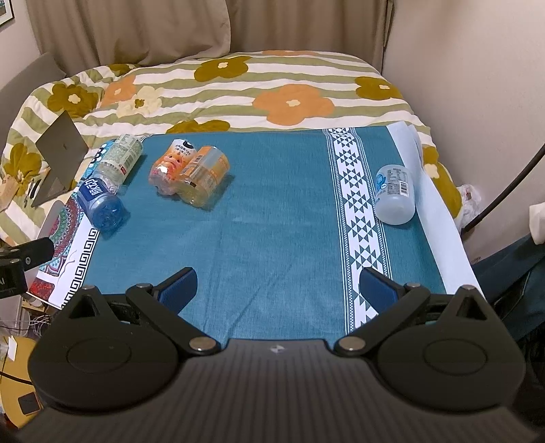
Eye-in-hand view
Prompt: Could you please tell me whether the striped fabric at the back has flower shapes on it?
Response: Yes, it does.

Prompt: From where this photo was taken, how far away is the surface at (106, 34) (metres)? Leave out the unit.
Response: 1.009

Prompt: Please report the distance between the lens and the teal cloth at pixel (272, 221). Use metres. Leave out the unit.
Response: 0.361

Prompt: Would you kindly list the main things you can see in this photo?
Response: There are several can-like items, a blue cloth with patterned bands, a floral striped cloth, a curtain and black gripper jaws.

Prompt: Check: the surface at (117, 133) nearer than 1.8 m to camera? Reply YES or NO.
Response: YES

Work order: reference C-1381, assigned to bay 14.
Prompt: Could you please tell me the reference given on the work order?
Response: C-1381

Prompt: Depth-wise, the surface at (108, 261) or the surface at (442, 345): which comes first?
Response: surface at (442, 345)

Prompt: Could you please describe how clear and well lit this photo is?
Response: The photo is bright and fairly sharp, with even lighting.

